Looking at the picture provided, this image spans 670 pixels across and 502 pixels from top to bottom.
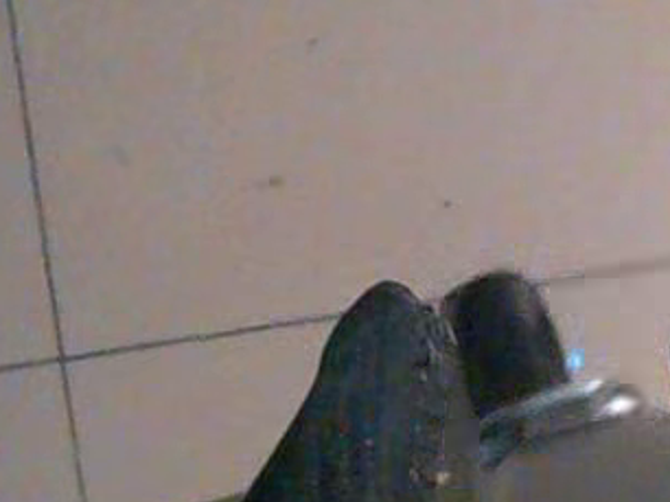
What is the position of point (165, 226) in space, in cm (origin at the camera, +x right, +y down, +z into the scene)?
(-11.4, -1.6, 64.0)

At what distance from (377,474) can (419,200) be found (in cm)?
54.4

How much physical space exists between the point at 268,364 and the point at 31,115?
0.236 meters

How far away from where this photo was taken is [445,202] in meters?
0.609

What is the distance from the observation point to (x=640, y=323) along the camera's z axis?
586 millimetres

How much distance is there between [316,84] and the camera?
626 mm

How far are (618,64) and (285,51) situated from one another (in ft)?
0.756

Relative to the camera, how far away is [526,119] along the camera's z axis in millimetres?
603

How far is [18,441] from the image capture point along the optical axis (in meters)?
0.644

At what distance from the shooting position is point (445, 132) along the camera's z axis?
0.611 m

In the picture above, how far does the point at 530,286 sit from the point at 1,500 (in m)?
0.391

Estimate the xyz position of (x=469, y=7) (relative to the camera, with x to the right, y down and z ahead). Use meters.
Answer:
(0.094, -0.168, 0.611)

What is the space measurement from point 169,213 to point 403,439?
1.889 ft

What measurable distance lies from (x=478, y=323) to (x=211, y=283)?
18.8 cm

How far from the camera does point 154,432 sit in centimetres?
63.0

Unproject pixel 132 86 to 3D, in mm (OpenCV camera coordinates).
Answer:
(-136, -113, 646)

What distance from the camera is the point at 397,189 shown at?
2.017ft

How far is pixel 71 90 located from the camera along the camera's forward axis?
649 mm
